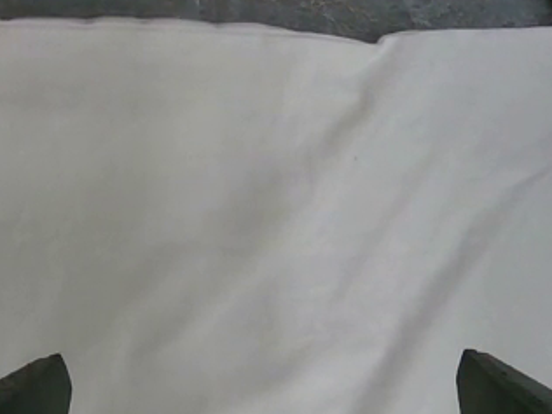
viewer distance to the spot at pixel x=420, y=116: 14.9 in
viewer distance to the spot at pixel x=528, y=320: 15.4 in
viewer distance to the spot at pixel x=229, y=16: 13.4 in
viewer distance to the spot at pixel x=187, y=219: 12.4 in
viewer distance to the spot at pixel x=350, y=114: 14.2 in
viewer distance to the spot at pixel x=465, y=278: 14.8 in
